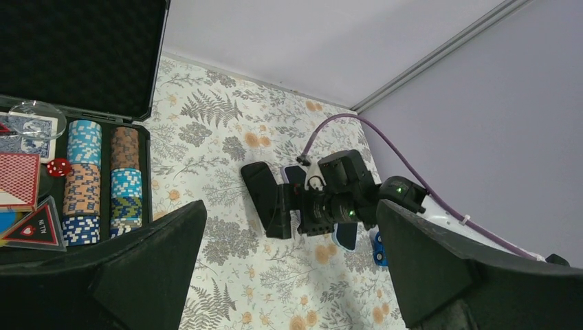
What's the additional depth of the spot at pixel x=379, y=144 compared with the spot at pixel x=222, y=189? 17.6 in
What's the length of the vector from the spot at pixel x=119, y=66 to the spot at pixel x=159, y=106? 5.1 in
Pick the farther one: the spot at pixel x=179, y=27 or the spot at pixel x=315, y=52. the spot at pixel x=315, y=52
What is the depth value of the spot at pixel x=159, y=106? 22.8 in
